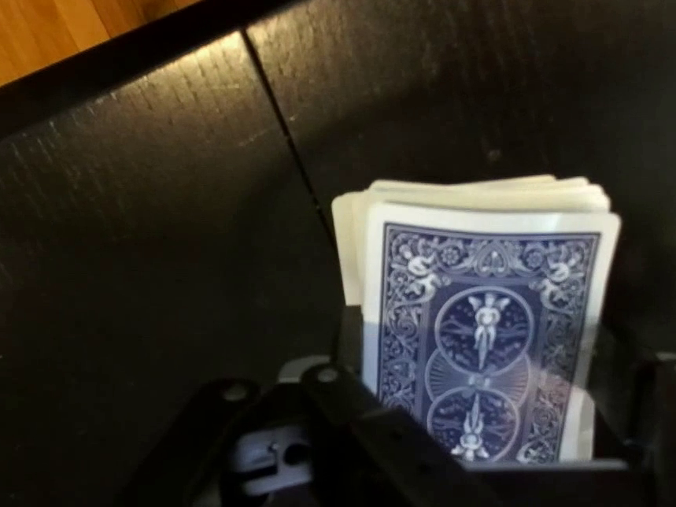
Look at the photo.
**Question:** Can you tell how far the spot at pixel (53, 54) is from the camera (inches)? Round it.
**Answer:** 40 in

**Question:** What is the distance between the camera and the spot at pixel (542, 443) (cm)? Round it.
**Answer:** 16 cm

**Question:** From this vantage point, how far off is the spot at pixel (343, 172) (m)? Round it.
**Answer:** 0.17 m

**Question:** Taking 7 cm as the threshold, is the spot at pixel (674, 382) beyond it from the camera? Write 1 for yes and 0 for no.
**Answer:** 1

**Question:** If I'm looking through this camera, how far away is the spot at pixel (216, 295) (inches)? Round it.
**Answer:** 8 in

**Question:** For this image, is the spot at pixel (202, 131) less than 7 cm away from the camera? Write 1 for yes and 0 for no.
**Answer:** 0

